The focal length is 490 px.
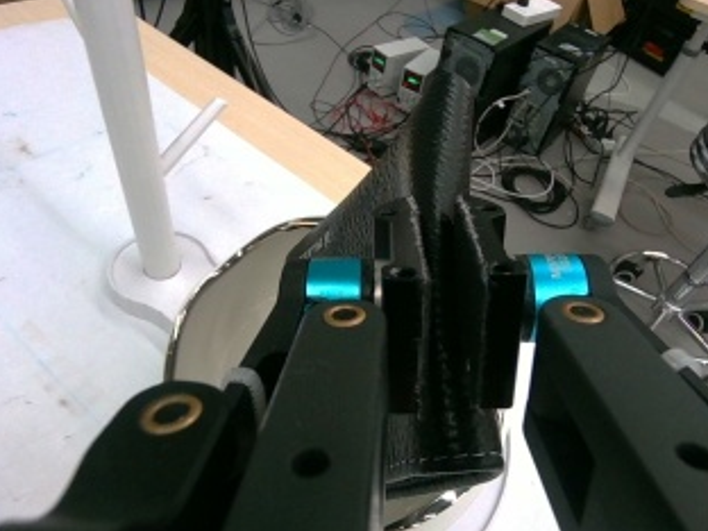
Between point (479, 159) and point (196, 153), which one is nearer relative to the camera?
point (196, 153)

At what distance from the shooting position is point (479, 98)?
1387 mm

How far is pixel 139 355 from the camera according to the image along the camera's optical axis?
0.271 meters

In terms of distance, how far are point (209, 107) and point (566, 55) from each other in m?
1.421

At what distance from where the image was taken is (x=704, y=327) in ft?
3.526

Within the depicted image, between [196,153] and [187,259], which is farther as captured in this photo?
[196,153]

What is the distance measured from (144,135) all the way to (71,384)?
0.130 m

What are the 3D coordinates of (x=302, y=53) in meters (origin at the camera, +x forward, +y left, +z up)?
(1.829, 0.183, 0.779)

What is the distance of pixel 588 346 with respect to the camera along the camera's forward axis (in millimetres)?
66

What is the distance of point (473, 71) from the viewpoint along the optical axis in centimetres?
135.9

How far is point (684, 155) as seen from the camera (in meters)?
1.684

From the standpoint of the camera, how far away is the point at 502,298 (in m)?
0.086

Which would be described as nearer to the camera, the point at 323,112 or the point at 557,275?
the point at 557,275

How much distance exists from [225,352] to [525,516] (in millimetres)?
169

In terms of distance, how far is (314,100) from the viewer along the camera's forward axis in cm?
163.6

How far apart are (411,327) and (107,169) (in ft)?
1.131

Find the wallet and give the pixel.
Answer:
[443, 223]

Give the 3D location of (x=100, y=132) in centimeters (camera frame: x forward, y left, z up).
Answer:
(39.3, 19.3, 10.2)
